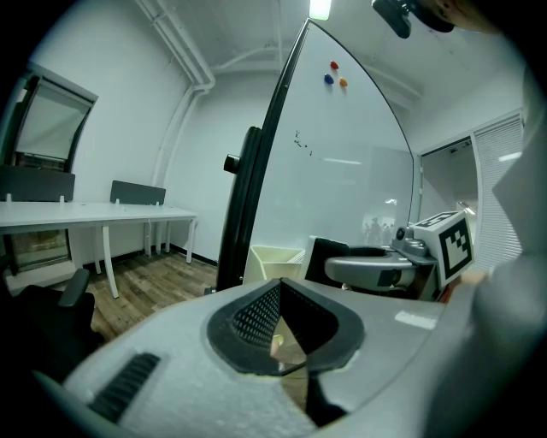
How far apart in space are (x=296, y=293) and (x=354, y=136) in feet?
1.225

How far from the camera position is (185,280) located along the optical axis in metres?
1.296

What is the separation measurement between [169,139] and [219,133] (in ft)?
2.447

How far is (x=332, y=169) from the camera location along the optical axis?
24.6 cm

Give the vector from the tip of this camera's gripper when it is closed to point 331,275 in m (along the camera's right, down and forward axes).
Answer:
(0.054, 0.012, 0.022)

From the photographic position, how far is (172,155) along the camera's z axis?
1517mm

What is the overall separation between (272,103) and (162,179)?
216.0 cm

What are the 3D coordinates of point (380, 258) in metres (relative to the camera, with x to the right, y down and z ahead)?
(0.120, 0.047, 0.121)

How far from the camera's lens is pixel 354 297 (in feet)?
0.213

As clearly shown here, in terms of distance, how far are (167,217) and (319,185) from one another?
1568mm

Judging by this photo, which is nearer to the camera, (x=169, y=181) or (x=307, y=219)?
(x=307, y=219)

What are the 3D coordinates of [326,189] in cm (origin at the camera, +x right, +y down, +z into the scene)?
(10.2, -5.7, 24.6)

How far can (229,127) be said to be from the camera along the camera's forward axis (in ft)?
5.341

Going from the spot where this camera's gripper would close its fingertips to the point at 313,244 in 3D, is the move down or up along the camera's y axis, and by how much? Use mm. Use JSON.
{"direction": "up", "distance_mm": 22}

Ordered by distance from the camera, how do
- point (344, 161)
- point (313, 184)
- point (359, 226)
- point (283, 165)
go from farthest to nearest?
1. point (359, 226)
2. point (344, 161)
3. point (313, 184)
4. point (283, 165)

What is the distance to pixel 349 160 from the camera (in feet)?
0.882

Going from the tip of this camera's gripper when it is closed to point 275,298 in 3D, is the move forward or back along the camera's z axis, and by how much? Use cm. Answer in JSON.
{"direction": "back", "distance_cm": 1.8}

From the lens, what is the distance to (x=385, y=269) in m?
0.105

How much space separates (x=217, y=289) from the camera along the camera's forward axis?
175 millimetres

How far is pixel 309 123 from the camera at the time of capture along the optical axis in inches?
8.08

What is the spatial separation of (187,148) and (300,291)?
94.01 inches

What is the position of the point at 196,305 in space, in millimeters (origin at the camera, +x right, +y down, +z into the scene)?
(-44, 48, 56)

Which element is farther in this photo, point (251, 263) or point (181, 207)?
point (181, 207)

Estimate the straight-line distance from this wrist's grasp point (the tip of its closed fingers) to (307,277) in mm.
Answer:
50

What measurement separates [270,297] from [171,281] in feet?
5.688

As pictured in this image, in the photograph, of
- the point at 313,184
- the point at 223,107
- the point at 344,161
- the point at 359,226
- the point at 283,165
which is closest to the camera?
the point at 283,165

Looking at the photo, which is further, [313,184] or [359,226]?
[359,226]
